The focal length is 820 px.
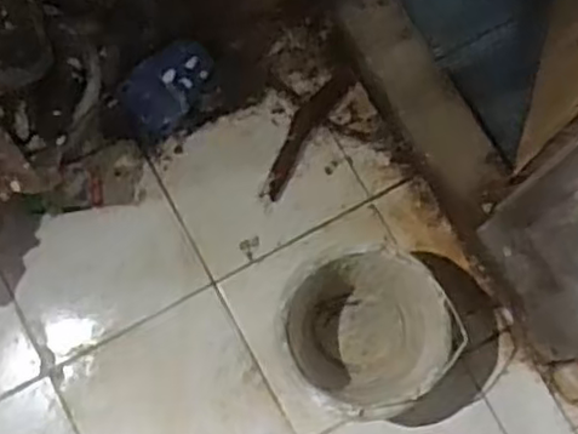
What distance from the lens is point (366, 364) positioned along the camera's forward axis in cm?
135.2

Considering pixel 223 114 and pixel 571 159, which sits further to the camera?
pixel 223 114

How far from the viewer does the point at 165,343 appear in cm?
136.5

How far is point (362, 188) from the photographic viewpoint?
1403 millimetres

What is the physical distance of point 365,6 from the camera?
135.4 centimetres

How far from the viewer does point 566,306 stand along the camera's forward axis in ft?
3.57

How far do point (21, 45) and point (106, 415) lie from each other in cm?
59.6

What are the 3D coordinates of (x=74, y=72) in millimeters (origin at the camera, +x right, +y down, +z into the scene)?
(-329, -222, 1273)

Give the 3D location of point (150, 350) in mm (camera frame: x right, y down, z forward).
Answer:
(-228, 222, 1366)

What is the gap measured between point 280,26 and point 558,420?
0.81 meters

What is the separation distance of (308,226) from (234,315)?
7.68 inches

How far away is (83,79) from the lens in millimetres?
1281

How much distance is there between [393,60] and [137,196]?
0.48 m

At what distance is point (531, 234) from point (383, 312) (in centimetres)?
37.3

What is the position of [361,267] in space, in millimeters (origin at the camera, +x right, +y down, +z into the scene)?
(108, 75, 1217)

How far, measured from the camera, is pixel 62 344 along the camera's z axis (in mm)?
1374

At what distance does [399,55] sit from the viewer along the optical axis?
4.408 ft

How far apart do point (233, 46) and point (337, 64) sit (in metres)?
0.18

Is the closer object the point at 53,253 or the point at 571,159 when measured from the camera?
the point at 571,159

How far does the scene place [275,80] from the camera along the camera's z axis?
4.762 feet
